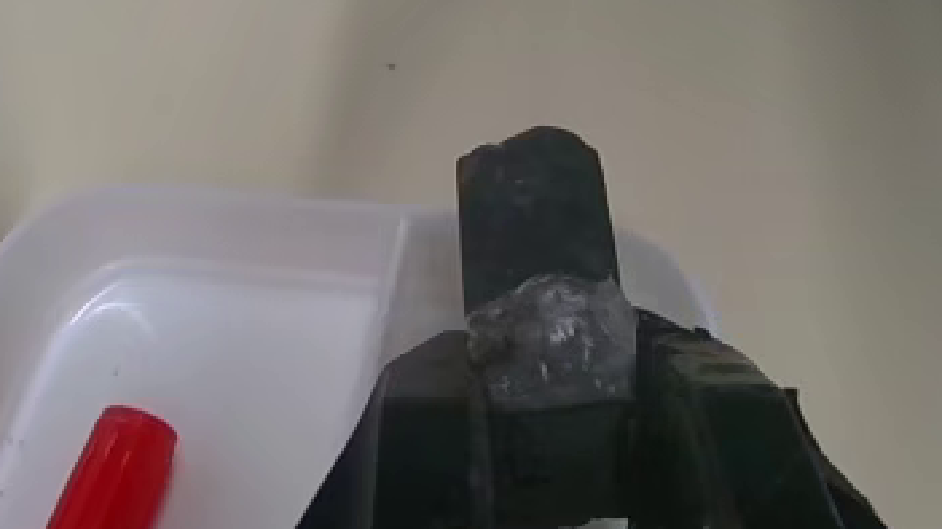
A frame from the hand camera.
- How about the small black cylinder, does it exceed 3 centimetres across?
- No
- What depth does the camera see the small black cylinder at? Use a full sentence.
- Measured from the camera, the small black cylinder is 9.8 centimetres away.
- Whats the length of the small black cylinder
Use a full sentence.
- The estimate for the length of the small black cylinder is 4.0 centimetres.
